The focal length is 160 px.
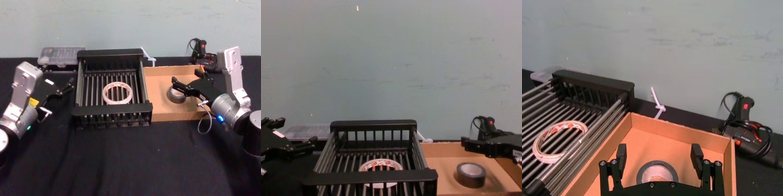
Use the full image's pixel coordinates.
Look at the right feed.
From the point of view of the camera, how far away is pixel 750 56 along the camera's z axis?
11.35 inches

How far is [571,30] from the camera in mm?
428

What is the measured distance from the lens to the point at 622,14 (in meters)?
0.35

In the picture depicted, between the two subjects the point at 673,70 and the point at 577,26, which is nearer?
the point at 673,70

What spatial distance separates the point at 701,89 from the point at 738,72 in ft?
0.26

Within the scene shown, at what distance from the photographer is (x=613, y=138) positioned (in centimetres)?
28.3

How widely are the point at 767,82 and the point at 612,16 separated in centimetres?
34.9

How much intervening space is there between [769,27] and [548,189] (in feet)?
1.26

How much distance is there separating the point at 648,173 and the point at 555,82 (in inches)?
11.91

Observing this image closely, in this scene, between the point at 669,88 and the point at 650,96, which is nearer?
the point at 669,88

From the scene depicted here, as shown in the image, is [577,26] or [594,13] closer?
[594,13]

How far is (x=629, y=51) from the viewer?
0.39 m

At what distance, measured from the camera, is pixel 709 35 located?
29.8cm

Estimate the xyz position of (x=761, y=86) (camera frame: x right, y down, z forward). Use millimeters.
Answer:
(208, -28, 306)

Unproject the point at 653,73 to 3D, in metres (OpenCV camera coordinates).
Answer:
(-0.001, -0.065, 0.392)

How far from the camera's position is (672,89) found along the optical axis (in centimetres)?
39.2

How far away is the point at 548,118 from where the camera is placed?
36.1cm
